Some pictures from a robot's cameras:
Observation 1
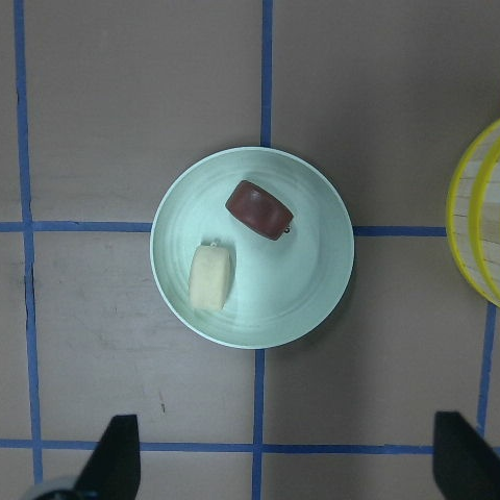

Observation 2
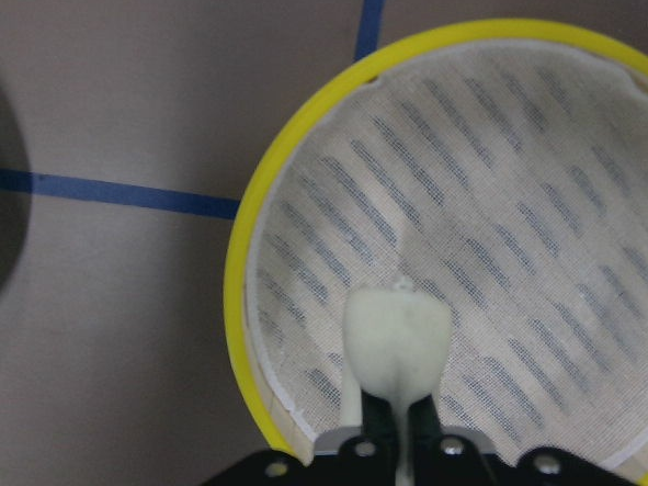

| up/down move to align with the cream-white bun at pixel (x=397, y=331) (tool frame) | 0.027 m up |
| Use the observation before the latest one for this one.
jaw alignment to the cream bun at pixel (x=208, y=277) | 0.048 m to the left; 0.001 m up |
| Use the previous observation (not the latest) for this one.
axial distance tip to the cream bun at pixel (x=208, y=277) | 0.299 m |
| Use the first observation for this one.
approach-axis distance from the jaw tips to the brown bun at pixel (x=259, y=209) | 0.297 m |
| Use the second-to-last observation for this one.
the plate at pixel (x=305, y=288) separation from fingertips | 0.342 m |
